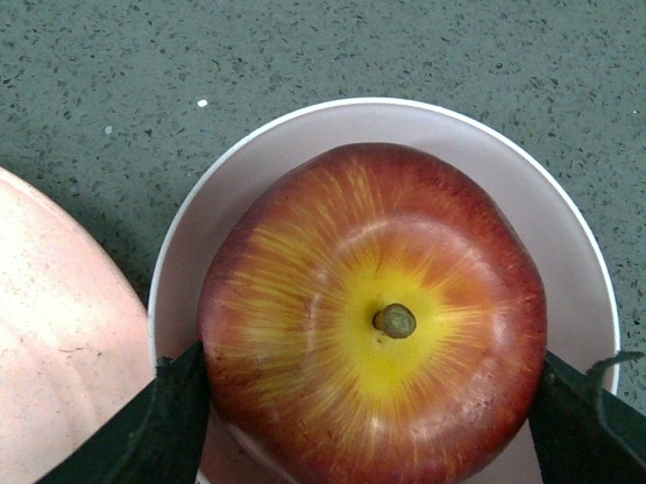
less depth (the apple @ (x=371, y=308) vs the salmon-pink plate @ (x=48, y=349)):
the apple
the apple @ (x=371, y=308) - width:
7 cm
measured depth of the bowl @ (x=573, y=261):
13 cm
